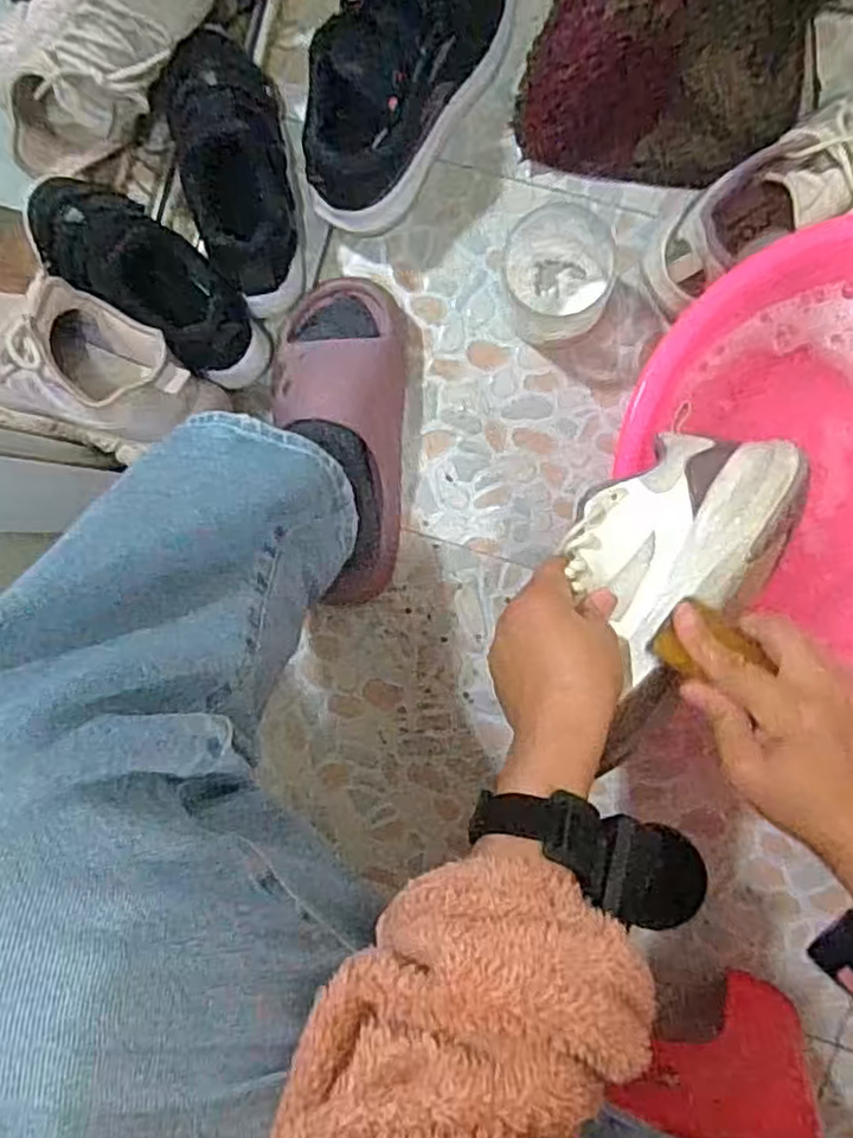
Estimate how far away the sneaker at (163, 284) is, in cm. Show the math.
Edge pixels: (29, 194), (271, 359)
Physical size across the line of sight ≈ 23.1 cm
Apparent size = √((271 − 29)² + (359 − 194)²) = 293 px
Focal length ≈ 790 px
Distance = focal length × physical size / apparent size = 790 × 23.1 / 293 = 62.3 cm
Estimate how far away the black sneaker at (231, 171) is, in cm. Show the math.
Edge pixels: (200, 27), (279, 314)
Physical size across the line of sight ≈ 23.4 cm
Apparent size = √((279 − 200)² + (314 − 27)²) = 298 px
Distance = focal length × physical size / apparent size = 790 × 23.4 / 298 = 62.0 cm
